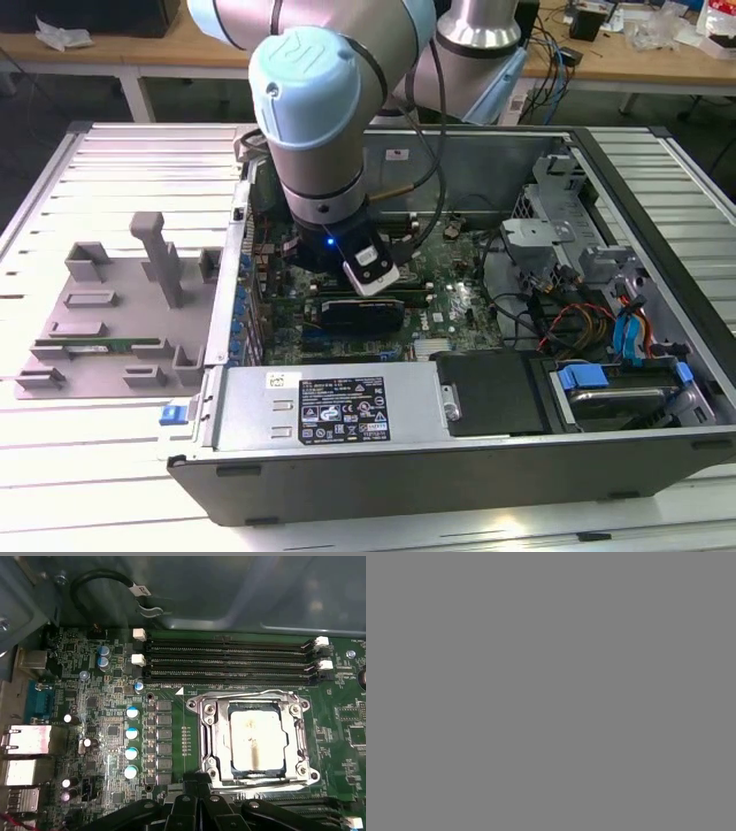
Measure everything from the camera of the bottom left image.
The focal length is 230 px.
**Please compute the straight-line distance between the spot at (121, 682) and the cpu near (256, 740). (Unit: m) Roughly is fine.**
My estimate is 0.11 m.

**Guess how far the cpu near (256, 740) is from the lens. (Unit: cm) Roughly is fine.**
17 cm or so.

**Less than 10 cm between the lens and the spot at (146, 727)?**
No

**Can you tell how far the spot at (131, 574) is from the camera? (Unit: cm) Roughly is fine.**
Looks like 14 cm.

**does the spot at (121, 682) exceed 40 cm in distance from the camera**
No

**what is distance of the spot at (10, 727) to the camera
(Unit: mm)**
About 133 mm from the camera.

